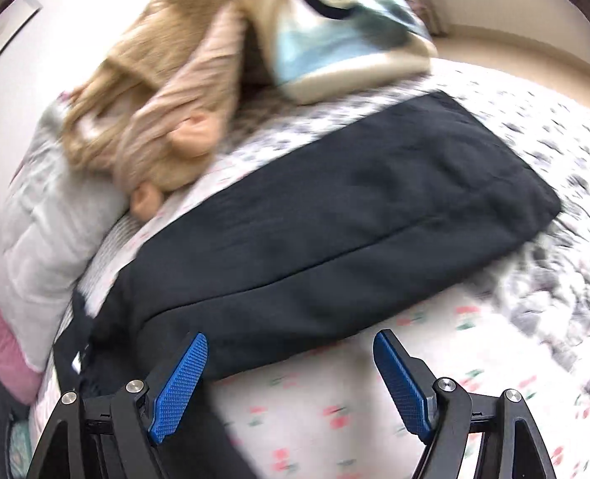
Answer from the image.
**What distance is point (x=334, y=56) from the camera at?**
Around 26.8 cm.

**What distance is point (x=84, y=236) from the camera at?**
Around 53.8 cm.

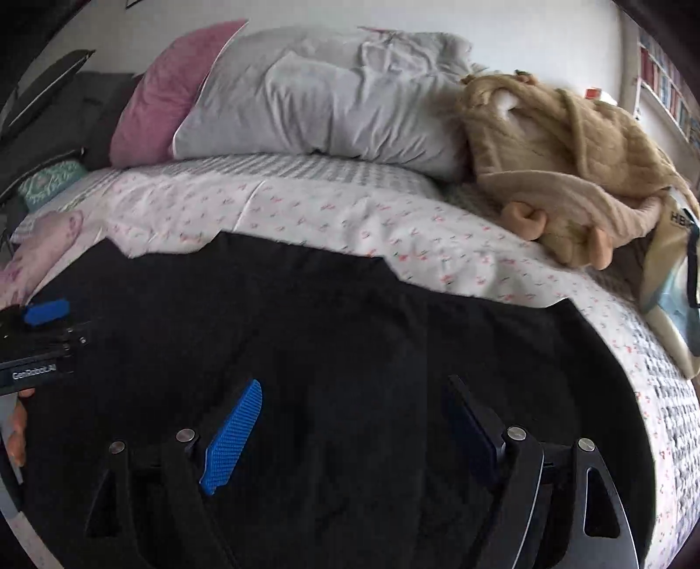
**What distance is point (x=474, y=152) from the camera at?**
Around 50.8 cm.

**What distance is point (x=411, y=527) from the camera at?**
Around 10.7 cm.

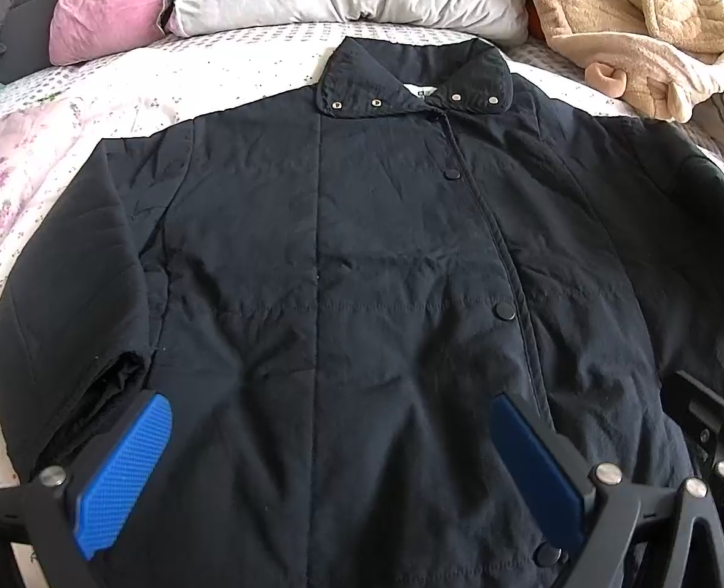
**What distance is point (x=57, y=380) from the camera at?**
Around 14.9 cm.

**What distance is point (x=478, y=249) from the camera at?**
Around 28.1 cm.

